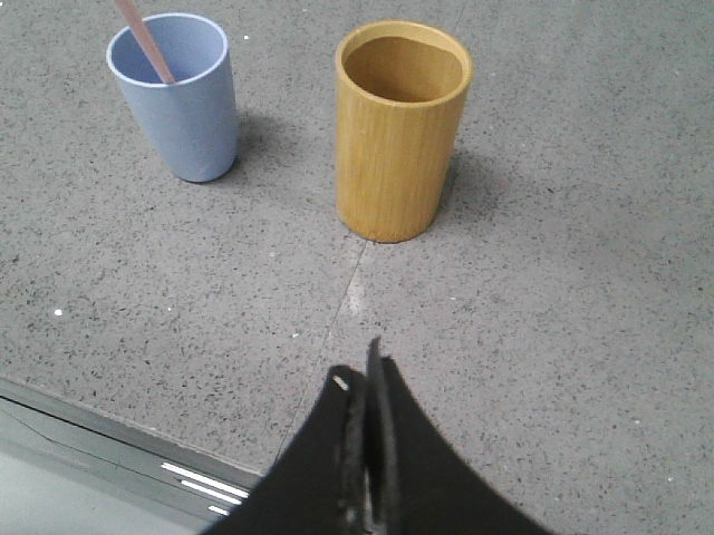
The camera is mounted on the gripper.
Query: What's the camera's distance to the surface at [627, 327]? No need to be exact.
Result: Looks like 38 centimetres.
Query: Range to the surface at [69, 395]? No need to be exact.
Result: 34 centimetres from the camera.
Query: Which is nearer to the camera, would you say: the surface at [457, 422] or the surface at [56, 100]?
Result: The surface at [457, 422], it seems.
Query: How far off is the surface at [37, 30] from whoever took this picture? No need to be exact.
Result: Looks like 55 centimetres.
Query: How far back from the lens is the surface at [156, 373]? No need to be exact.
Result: The depth is 35 centimetres.
